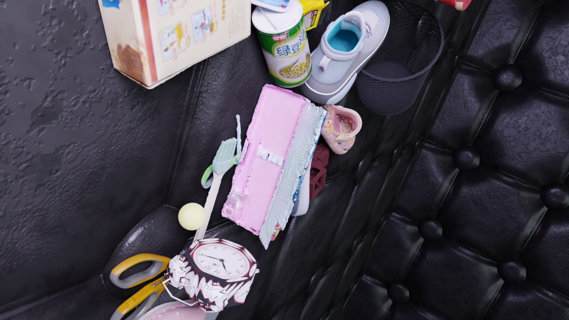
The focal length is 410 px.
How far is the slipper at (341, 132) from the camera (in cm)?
90.0
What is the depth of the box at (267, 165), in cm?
62.0
